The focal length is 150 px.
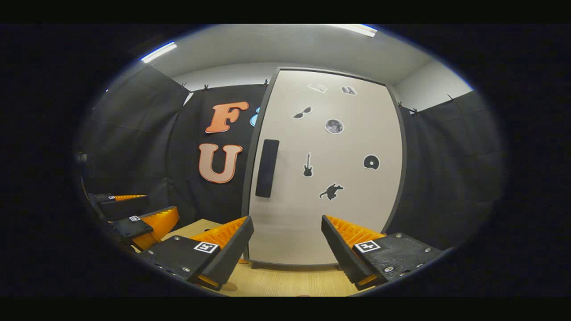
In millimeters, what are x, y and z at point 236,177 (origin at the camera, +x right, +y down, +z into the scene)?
(-307, 95, 840)

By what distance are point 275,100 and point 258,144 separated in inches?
5.69

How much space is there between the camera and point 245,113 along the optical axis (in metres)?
0.843

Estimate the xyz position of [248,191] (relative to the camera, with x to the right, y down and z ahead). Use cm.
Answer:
(-8.6, 7.2, 31.2)

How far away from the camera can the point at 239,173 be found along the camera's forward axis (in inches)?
33.04

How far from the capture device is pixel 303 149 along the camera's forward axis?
0.312 m

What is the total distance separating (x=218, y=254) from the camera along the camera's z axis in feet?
0.220

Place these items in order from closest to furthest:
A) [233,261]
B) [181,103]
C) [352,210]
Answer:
[233,261]
[352,210]
[181,103]

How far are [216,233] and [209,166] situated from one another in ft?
2.834

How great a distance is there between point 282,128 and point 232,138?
2.004 feet

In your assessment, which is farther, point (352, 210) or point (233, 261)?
point (352, 210)

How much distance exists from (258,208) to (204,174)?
0.723 meters

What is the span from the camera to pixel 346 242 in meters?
0.085

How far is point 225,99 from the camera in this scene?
0.838m

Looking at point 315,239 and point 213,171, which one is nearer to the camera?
point 315,239

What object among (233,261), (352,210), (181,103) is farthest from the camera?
(181,103)

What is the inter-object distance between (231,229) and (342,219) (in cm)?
26.4

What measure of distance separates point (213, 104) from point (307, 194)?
37.52 inches

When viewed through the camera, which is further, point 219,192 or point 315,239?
point 219,192

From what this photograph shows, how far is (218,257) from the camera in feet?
0.209

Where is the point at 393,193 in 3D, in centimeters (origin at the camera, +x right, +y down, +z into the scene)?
(26.8, 8.4, 27.5)

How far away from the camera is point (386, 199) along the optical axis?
278 mm

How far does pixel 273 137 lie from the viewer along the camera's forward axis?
321 millimetres
